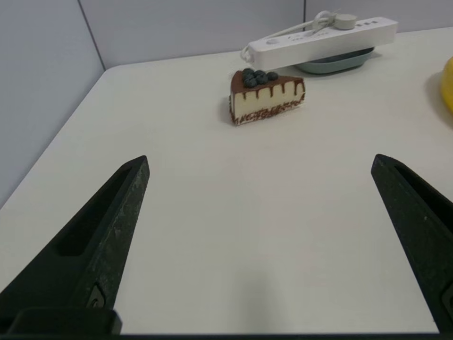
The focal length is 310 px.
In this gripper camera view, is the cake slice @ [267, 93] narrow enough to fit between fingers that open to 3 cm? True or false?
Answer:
false
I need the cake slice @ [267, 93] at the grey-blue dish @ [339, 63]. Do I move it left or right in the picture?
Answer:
right
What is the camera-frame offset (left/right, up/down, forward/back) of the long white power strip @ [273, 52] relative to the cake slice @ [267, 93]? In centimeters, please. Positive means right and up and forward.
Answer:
(+1.6, +7.5, +6.4)
